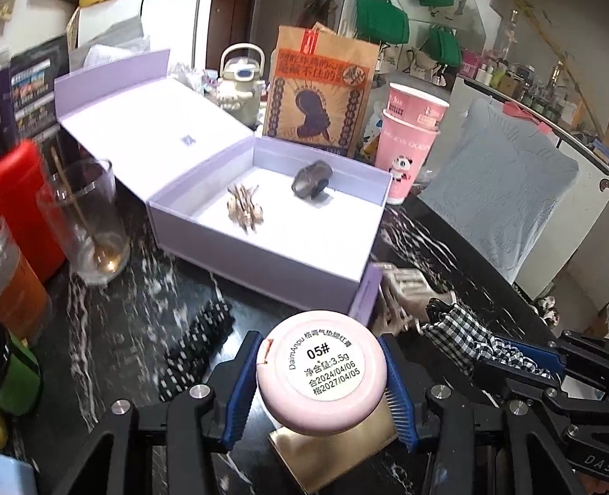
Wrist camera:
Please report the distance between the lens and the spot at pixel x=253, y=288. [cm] 26.3 cm.
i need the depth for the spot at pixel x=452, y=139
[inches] 59.3 in.
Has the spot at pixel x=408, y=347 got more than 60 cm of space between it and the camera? Nope.
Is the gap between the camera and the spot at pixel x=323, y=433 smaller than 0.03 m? Nope.
